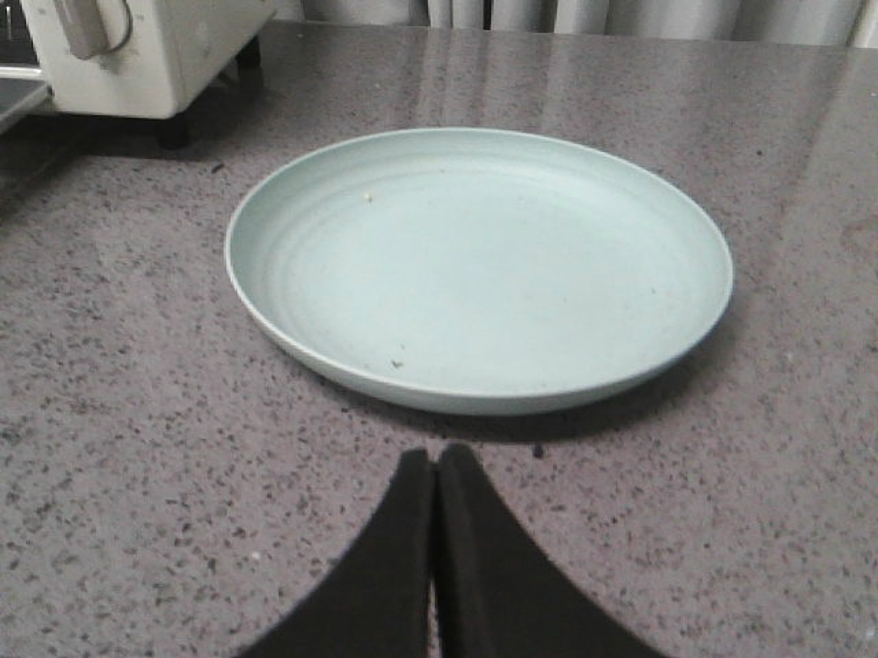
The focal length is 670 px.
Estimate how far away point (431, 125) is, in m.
0.43
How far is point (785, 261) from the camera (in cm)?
31.9
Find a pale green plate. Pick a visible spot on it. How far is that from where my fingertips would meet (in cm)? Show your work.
Where the fingertips would meet: at (448, 497), depth ≈ 11.7 cm
Pale green plate: at (458, 270), depth ≈ 29.4 cm
Forward = object depth − fingertip depth = 29.4 − 11.7 = 17.7 cm
Right of the fingertips ≈ 0.6 cm
Down from the fingertips ≈ -5.1 cm
Total distance = √(forward² + right² + down²) = √(17.7² + 0.6² + (-5.1)²) = 18.4 cm
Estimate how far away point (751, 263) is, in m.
0.32
